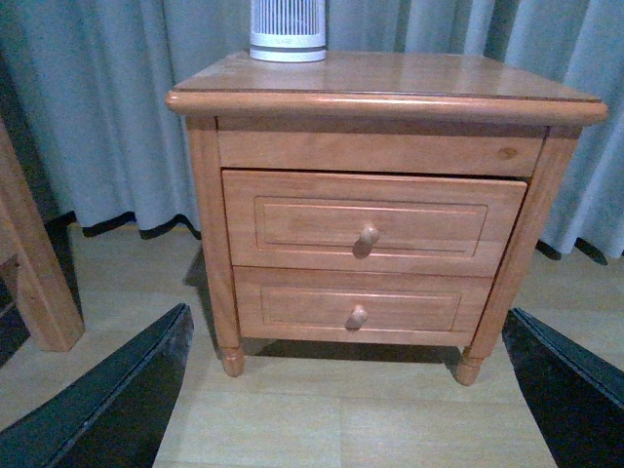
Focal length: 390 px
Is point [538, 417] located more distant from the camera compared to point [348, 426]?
no
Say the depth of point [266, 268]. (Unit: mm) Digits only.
518
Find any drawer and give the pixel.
[370, 221]
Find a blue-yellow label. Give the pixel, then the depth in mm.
not in view
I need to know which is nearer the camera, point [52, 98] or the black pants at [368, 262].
not found
